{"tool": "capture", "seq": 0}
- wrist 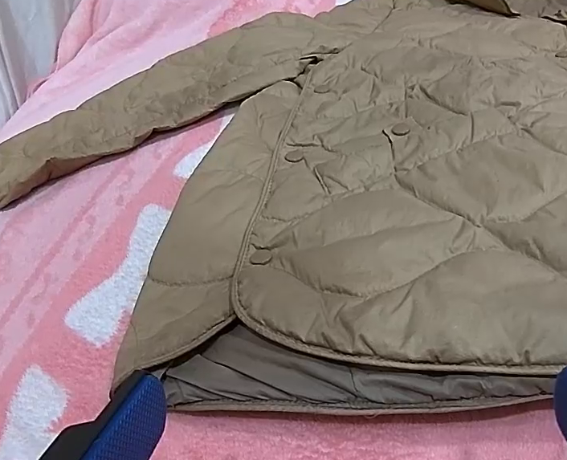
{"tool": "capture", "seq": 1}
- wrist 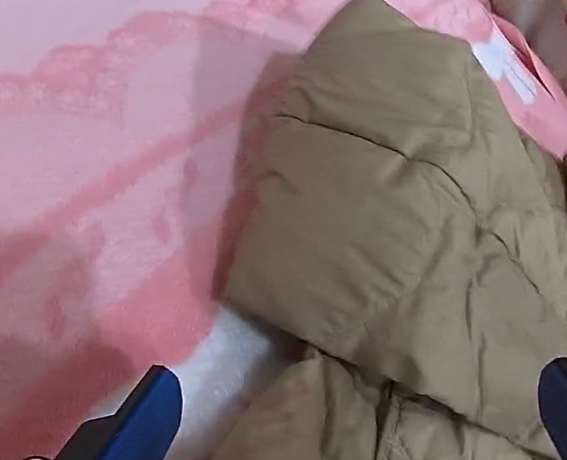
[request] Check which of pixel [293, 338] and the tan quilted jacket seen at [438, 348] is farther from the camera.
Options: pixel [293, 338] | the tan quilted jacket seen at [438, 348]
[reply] pixel [293, 338]
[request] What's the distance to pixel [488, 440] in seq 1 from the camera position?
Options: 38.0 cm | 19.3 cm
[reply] 19.3 cm
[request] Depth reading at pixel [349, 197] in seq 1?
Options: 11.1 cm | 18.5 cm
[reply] 18.5 cm
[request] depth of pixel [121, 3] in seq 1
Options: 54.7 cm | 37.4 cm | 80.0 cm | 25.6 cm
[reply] 25.6 cm
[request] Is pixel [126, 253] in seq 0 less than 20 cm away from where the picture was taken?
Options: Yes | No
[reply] No
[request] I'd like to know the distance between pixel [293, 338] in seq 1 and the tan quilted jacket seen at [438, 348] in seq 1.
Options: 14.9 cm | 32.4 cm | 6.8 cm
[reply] 6.8 cm
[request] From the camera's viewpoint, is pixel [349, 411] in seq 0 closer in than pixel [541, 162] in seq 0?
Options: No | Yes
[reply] Yes
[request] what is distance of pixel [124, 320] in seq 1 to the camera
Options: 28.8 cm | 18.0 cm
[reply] 18.0 cm
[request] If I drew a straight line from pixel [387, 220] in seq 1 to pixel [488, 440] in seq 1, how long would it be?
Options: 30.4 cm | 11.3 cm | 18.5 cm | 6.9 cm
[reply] 11.3 cm
